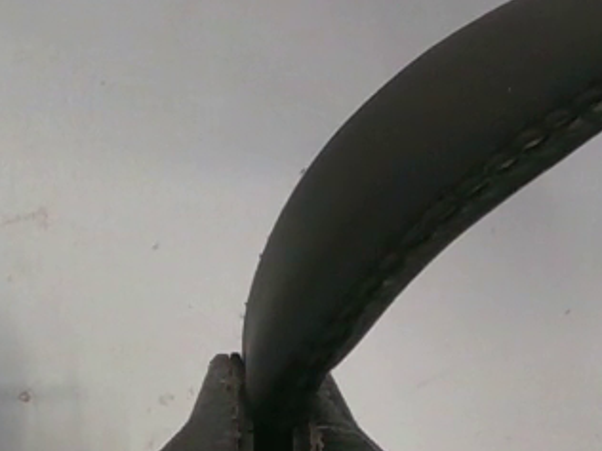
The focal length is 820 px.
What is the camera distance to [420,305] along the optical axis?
377 millimetres

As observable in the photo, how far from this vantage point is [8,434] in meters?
0.306

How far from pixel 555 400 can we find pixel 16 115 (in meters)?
0.277

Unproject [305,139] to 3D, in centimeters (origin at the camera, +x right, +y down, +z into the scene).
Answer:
(0.2, -3.8, 37.7)

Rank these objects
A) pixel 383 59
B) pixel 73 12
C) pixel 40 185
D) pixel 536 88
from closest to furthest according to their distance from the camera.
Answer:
pixel 536 88 → pixel 40 185 → pixel 73 12 → pixel 383 59

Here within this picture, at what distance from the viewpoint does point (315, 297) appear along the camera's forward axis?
9.9 cm

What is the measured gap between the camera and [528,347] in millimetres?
392

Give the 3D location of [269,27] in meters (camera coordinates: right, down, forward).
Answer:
(-0.015, -0.091, 0.385)

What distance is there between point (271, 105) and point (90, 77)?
8.0cm

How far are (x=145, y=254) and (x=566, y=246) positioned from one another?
21.1 centimetres

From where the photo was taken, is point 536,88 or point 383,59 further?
point 383,59

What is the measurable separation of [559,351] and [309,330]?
0.327m

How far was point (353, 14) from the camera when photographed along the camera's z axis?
40.2 centimetres

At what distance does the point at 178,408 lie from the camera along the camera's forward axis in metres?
0.330

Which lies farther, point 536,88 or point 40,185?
point 40,185

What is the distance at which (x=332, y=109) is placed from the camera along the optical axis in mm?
386

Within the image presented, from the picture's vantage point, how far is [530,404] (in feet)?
1.264

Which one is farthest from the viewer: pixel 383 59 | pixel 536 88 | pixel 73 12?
pixel 383 59

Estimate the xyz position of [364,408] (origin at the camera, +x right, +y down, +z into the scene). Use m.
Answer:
(0.028, 0.081, 0.356)

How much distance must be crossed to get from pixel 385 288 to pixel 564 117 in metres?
0.027

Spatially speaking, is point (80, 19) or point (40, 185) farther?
point (80, 19)

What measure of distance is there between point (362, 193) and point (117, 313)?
0.249m

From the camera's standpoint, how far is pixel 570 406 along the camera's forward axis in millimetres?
393
